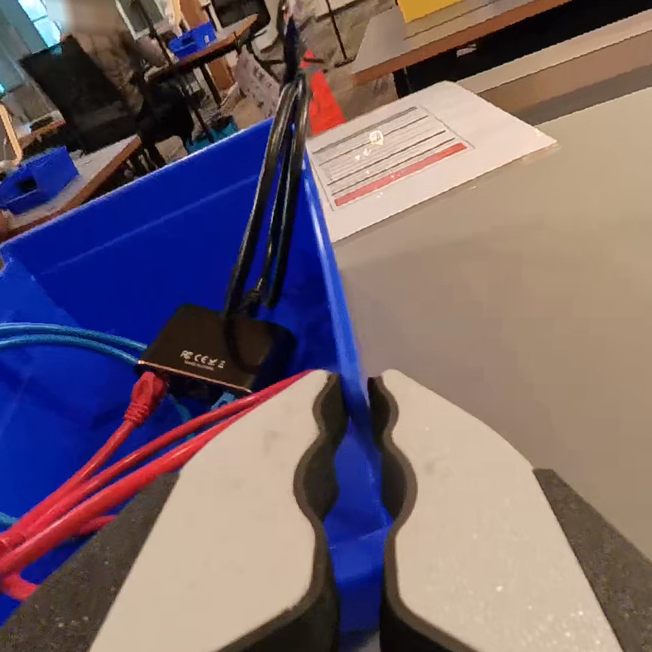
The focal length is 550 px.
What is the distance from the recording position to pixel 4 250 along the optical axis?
0.375 meters

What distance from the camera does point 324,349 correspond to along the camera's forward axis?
0.314 metres

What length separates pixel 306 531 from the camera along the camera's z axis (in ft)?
0.257

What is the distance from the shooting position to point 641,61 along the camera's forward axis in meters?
0.482

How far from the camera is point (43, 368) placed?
1.134ft

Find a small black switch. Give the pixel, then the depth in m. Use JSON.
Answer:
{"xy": [202, 346], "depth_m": 0.298}

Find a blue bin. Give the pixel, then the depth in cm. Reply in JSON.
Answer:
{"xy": [103, 251], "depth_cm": 38.1}

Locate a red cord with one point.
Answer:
(103, 484)

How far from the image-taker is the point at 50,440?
0.314 meters

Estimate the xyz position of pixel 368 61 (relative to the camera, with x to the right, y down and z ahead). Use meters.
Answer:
(0.135, -0.731, 1.753)

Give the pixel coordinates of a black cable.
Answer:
[273,208]

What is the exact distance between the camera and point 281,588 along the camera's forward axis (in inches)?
2.71

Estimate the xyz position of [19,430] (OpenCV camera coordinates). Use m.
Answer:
(-0.164, 0.061, 0.302)

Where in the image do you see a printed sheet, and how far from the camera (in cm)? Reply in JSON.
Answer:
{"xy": [415, 158], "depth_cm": 51.2}

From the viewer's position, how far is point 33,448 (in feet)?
0.989
